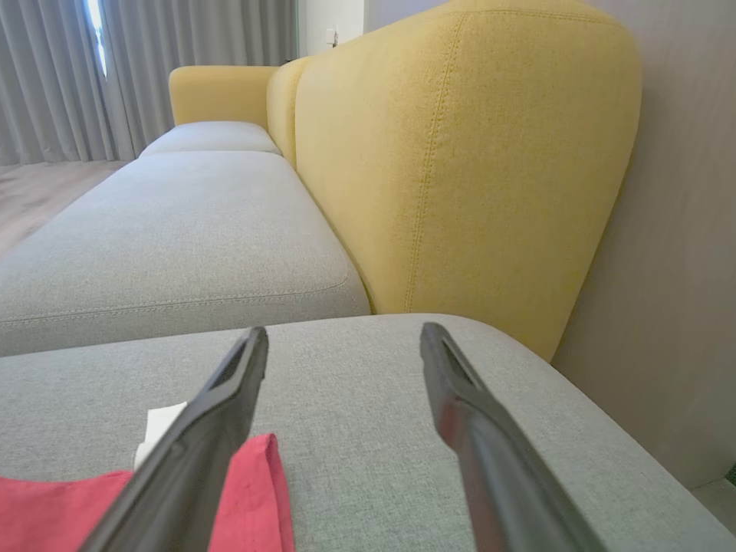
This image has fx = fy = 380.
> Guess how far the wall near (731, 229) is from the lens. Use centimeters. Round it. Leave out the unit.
43
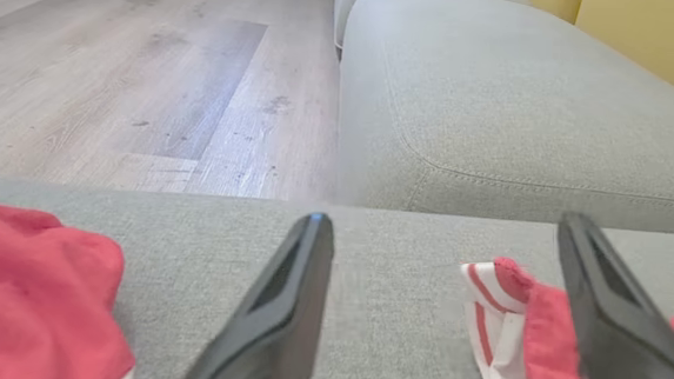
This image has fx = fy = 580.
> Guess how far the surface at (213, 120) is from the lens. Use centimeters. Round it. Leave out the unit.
137
